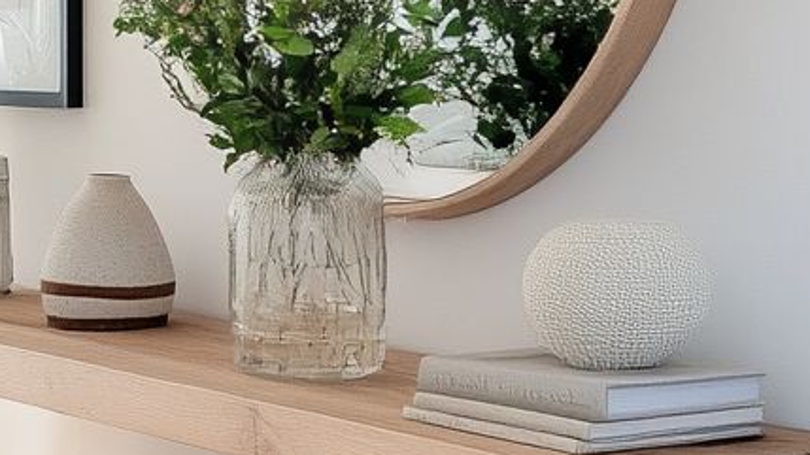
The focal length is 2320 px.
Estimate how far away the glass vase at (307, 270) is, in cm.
258.0
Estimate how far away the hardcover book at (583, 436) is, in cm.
214.5
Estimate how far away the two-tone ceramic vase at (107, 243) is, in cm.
295.9
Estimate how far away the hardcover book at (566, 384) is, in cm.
215.8
